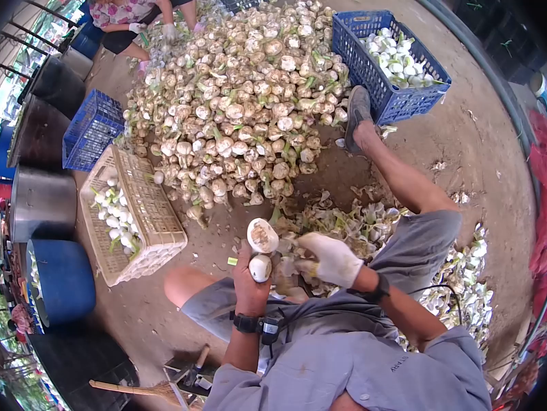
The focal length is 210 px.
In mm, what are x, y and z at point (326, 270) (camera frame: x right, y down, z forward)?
(94, 115, 353)

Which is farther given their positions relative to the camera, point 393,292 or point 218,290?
point 218,290

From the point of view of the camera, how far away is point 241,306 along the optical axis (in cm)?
37.6

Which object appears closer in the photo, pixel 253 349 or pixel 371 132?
pixel 253 349

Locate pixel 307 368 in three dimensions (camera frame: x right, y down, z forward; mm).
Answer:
(55, 244, 245)

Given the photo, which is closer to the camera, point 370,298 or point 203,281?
point 370,298

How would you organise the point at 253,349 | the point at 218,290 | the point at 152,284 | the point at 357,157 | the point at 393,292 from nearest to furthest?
the point at 393,292, the point at 253,349, the point at 218,290, the point at 357,157, the point at 152,284

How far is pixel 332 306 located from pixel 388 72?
0.794 metres

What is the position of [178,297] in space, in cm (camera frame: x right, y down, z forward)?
(-24.2, 23.4, 46.0)

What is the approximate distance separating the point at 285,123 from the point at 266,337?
0.626 meters

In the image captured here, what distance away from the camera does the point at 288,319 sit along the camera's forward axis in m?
0.453

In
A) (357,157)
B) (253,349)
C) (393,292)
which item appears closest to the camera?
(393,292)

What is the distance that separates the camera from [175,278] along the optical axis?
46.7 centimetres

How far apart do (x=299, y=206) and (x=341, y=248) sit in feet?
1.334

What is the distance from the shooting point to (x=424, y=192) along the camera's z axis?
17.38 inches

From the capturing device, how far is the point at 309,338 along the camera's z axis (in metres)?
0.357

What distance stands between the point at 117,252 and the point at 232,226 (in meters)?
0.585

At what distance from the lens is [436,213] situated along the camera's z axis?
0.383m

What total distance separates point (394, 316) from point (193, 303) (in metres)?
0.456

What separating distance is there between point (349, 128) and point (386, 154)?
18.3 cm

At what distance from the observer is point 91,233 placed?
0.669m

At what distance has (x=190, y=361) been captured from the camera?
785 mm

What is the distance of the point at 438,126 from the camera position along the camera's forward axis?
27.04 inches
